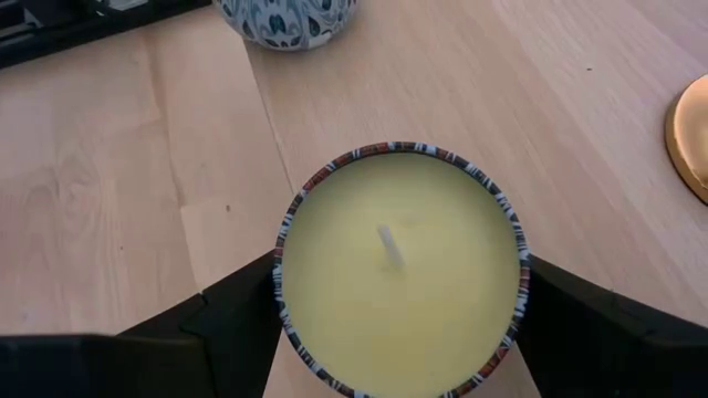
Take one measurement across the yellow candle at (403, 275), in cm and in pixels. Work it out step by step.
Physical size ≈ 5.6 cm
Edges: (276, 275), (519, 275)
Size in pixels = 519 − 276 = 243 px
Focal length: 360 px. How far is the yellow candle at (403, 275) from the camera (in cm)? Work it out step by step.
Distance from the camera = focal length × physical size / size in pixels = 360 × 5.6 / 243 = 8.3 cm
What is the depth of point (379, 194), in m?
0.087
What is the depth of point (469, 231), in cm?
8.4
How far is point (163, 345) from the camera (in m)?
0.049
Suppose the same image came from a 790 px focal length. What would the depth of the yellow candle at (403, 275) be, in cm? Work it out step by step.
Distance from the camera = focal length × physical size / size in pixels = 790 × 5.6 / 243 = 18.2 cm
